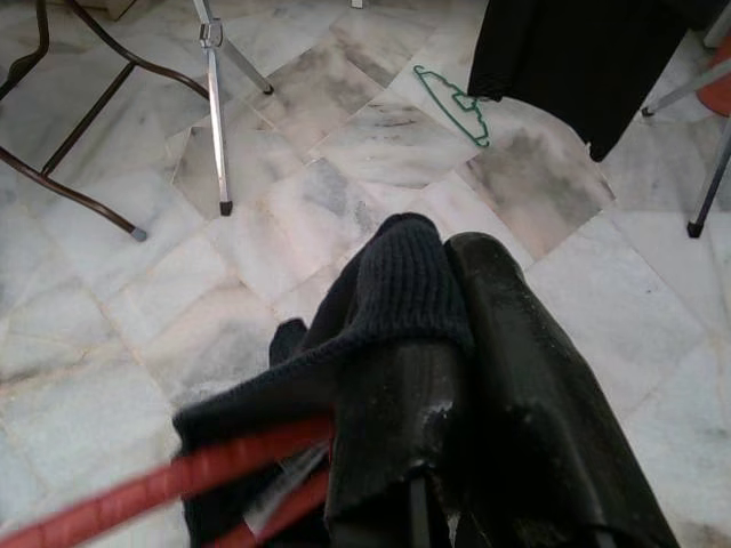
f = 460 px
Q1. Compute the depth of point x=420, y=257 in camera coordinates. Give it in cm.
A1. 7.3

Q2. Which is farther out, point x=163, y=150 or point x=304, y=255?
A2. point x=163, y=150

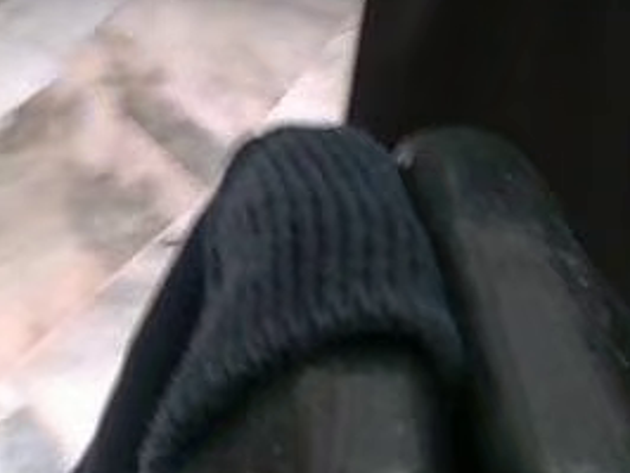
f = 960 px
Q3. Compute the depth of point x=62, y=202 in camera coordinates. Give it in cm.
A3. 105.5

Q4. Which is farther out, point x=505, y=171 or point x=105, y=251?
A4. point x=105, y=251

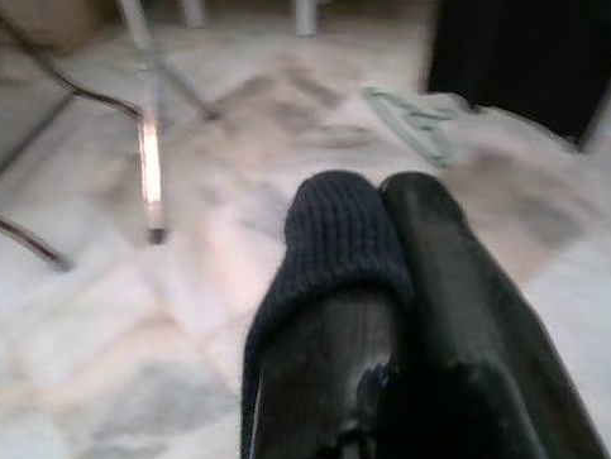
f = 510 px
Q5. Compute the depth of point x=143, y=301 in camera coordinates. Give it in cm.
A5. 94.8

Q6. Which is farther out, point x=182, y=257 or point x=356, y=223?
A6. point x=182, y=257

